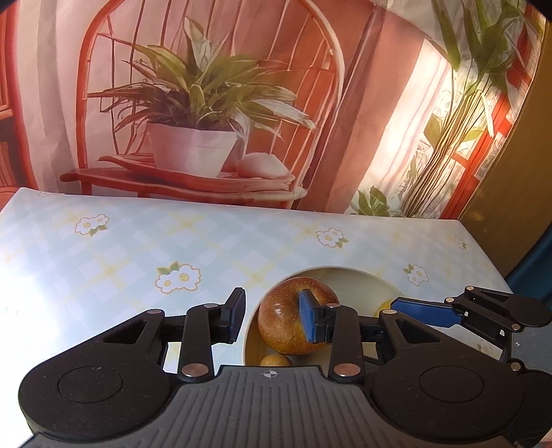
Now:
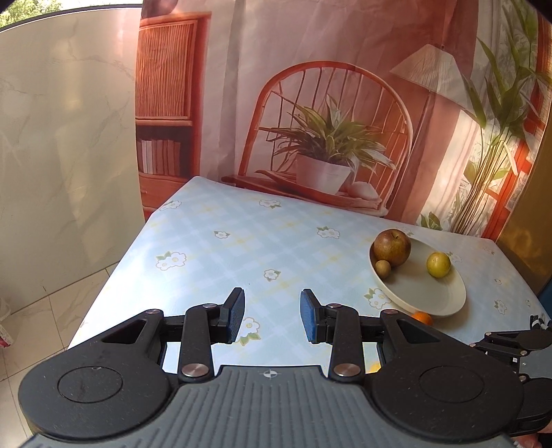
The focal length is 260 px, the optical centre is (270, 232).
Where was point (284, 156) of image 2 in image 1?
[130, 131]
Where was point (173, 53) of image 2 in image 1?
out of view
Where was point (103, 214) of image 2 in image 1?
out of view
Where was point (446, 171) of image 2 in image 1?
[398, 128]
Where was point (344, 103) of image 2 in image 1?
[216, 27]
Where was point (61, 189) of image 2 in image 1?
out of view
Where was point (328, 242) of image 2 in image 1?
[174, 304]
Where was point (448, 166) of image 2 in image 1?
[402, 121]
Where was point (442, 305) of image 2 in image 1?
hidden
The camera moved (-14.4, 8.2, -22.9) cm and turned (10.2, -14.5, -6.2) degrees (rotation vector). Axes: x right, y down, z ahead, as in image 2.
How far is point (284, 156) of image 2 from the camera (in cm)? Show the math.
Same point in image 1: (130, 131)
Lens distortion: too large to triangulate
Estimated depth ≈ 63.0 cm
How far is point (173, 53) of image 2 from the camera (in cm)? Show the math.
Same point in image 1: out of view, so can't triangulate
Estimated depth ≈ 47.9 cm
